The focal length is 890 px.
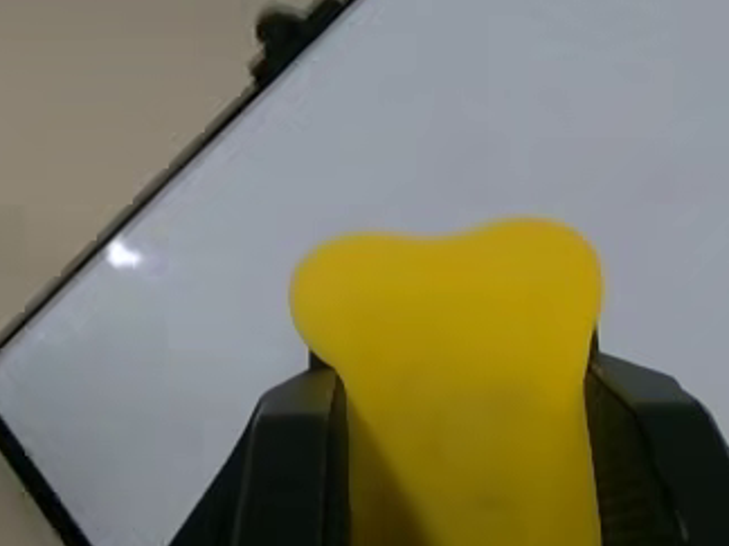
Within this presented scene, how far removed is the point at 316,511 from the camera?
69mm

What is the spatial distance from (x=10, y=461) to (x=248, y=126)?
107mm

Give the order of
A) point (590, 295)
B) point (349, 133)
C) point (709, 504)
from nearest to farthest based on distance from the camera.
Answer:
point (709, 504), point (590, 295), point (349, 133)

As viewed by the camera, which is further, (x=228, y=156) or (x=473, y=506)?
(x=228, y=156)

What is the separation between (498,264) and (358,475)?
1.13 inches

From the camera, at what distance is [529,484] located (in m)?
0.09

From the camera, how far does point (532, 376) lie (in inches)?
3.74

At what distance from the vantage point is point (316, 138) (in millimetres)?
235

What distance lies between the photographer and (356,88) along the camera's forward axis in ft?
0.79

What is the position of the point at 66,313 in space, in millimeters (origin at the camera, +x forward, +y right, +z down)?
(235, -79, 11)

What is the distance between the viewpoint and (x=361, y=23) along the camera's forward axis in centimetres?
25.1

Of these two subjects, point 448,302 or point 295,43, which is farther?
point 295,43

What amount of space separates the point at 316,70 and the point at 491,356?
16.8 centimetres

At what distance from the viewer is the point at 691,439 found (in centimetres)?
7.7

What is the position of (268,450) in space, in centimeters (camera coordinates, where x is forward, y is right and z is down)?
(7.8, -0.8, 1.6)

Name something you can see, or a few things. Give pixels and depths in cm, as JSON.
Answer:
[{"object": "eraser", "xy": [462, 448], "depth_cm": 9.2}]

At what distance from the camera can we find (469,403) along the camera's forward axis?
0.309ft

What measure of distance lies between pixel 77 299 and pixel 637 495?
7.39 inches
